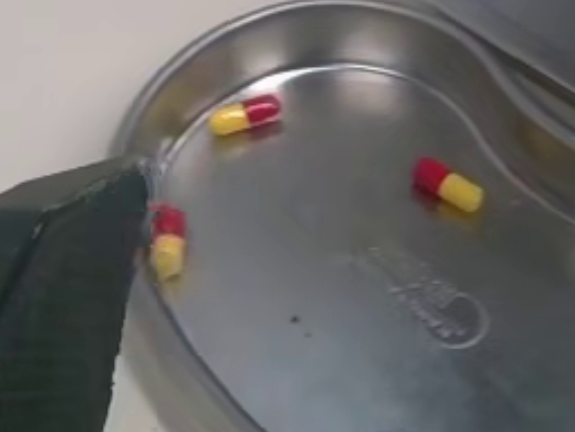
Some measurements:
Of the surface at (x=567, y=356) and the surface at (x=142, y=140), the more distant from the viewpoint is the surface at (x=142, y=140).
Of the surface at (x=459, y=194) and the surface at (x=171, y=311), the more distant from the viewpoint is the surface at (x=459, y=194).
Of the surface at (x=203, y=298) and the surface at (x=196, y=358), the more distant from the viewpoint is the surface at (x=203, y=298).
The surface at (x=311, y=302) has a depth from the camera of 216 mm.
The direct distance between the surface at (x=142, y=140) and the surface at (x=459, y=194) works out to 83 mm.
